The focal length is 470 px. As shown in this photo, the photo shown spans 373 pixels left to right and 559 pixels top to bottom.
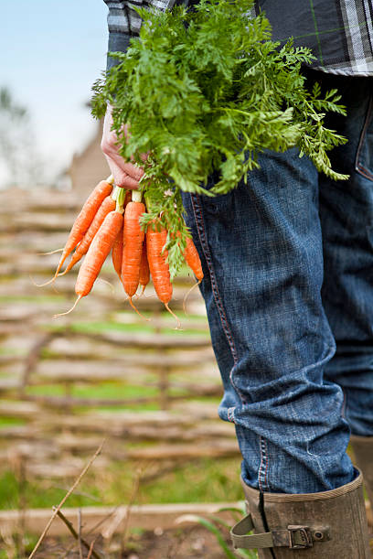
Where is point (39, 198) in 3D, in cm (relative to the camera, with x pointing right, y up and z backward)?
(-88, 48, -282)

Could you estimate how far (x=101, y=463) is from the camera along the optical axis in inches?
92.4

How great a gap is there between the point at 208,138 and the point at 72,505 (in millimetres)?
1595

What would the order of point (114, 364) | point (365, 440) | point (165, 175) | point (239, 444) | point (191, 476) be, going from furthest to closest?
1. point (114, 364)
2. point (191, 476)
3. point (365, 440)
4. point (239, 444)
5. point (165, 175)

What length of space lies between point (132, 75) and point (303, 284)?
0.48 metres

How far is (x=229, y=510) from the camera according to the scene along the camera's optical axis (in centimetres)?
153

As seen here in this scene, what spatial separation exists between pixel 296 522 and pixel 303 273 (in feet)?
1.56

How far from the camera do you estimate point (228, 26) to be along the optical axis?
723 millimetres

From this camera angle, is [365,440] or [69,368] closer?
[365,440]

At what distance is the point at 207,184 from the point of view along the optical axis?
3.00ft

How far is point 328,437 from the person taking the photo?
2.97 feet

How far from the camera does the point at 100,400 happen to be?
261 cm

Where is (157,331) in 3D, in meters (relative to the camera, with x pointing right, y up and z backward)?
(-0.16, -0.29, -2.60)

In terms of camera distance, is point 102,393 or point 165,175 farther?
point 102,393

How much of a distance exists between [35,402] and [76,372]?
264 millimetres

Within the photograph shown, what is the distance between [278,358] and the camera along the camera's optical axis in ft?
2.92

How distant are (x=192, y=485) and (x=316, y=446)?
1303 millimetres

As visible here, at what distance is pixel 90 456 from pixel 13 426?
45 cm

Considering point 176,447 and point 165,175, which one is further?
point 176,447

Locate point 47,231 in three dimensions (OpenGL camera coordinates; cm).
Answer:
(-83, 29, -282)

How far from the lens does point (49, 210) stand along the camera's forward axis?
9.33ft

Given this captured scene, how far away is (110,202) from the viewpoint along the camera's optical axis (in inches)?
41.5

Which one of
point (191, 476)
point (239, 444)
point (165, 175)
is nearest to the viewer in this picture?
point (165, 175)
